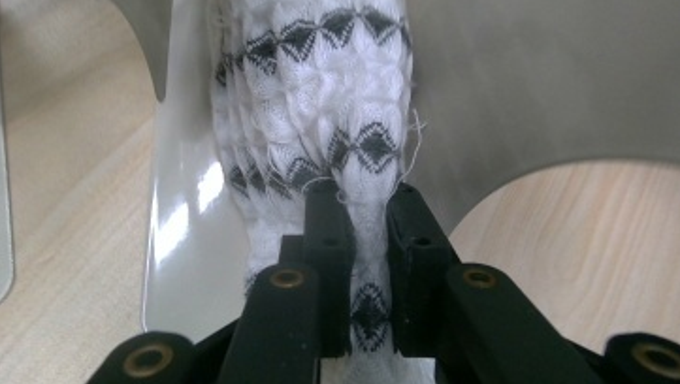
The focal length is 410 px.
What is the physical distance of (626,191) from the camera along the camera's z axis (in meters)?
0.182

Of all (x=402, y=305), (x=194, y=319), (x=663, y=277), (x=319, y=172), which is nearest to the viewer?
(x=402, y=305)

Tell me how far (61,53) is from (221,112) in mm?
69

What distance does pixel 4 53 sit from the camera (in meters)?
0.136

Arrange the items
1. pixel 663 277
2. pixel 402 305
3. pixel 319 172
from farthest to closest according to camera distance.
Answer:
pixel 663 277, pixel 319 172, pixel 402 305

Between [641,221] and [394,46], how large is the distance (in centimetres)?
14.8

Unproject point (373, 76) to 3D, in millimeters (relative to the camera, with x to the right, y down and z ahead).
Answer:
(8, -27, 96)

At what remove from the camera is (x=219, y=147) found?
0.450 feet

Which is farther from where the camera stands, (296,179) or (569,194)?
(569,194)

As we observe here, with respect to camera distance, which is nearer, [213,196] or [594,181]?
[213,196]

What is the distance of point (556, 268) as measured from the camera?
16.1cm

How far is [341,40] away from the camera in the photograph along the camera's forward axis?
95 millimetres

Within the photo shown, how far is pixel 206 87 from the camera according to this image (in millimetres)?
151

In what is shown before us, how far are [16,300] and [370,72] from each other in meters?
0.118

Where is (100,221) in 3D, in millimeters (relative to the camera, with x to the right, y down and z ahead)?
(-76, 9, 126)

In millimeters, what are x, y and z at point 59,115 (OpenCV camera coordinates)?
(-96, -26, 134)

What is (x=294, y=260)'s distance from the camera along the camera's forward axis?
0.267 ft

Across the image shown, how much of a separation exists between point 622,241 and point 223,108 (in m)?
0.166

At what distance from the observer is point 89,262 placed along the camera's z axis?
12.1 cm

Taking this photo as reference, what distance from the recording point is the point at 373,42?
9.6 cm

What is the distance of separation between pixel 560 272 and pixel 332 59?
0.407 ft

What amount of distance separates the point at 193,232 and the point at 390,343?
0.247ft

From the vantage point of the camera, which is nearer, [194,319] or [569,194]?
[194,319]
